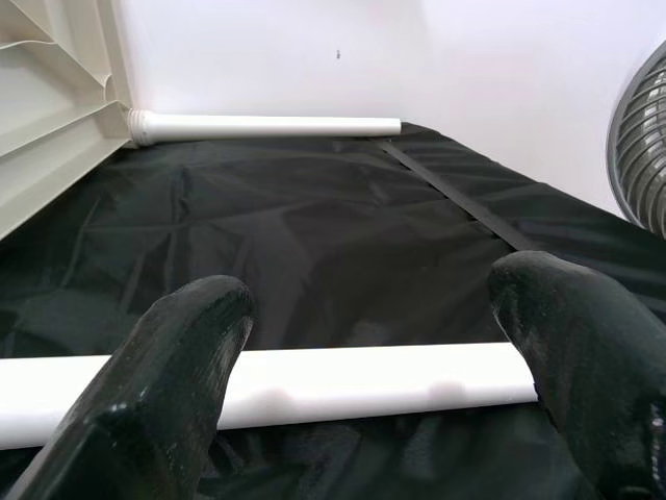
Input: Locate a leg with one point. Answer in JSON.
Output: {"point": [343, 379]}
